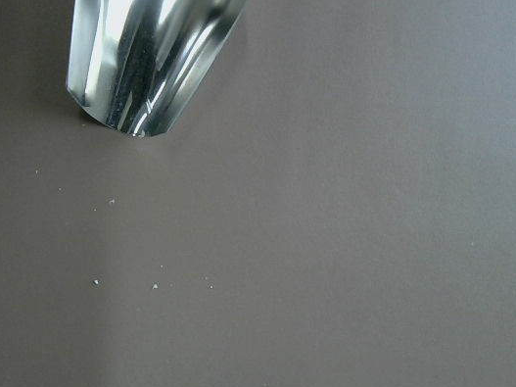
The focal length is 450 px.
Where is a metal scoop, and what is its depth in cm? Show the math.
Pixel: (157, 13)
Opposite edges: (73, 31), (220, 47)
Span in pixels = √((220 − 73)² + (47 − 31)²) = 148 px
Actual span ≈ 8.8 cm
Distance = focal length × actual span ÷ span in pixels = 450 × 8.8 ÷ 148 = 26.8 cm
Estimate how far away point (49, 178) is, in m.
0.297
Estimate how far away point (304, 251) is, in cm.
30.9
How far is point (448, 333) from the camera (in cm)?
31.8
